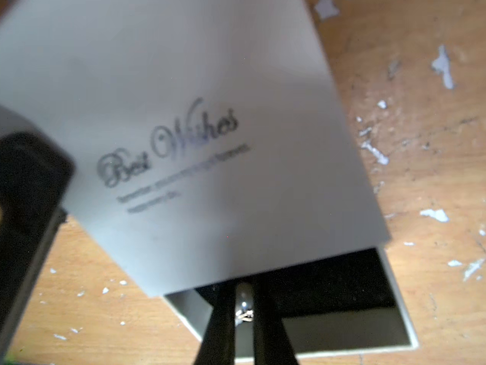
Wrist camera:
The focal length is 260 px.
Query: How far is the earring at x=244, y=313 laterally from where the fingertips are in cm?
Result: Left: 0.1 cm
